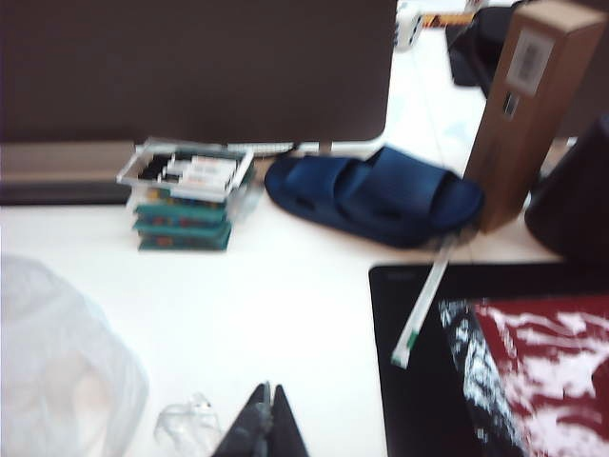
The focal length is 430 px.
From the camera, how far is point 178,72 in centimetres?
65.3

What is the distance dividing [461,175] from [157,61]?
50.6cm

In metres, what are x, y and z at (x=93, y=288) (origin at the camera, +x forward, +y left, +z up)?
(0.585, 0.291, -0.083)

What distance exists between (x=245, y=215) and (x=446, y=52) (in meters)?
0.666

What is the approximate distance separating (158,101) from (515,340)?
2.007 feet

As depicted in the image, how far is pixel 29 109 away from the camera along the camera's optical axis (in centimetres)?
71.1

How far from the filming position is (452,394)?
461 mm

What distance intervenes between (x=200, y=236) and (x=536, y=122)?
44.9cm

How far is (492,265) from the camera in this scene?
22.74 inches

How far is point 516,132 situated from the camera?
1.670 feet

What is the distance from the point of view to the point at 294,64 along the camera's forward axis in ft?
2.096

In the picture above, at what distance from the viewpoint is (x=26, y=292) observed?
0.496m

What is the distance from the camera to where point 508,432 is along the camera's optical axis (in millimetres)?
432

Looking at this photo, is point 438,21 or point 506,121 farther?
point 438,21

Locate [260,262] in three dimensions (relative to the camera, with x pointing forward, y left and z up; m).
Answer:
(0.604, 0.070, -0.049)

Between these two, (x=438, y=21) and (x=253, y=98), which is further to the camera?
(x=438, y=21)

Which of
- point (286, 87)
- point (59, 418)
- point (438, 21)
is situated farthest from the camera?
point (438, 21)
